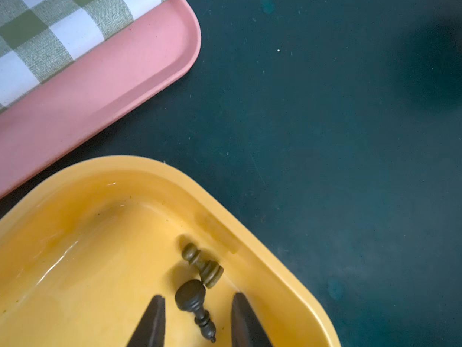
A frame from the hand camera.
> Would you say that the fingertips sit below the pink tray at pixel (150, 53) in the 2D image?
Yes
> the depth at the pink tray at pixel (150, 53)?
About 172 millimeters
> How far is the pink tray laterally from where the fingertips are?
33 millimeters to the left
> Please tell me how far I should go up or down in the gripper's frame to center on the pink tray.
79 millimeters up
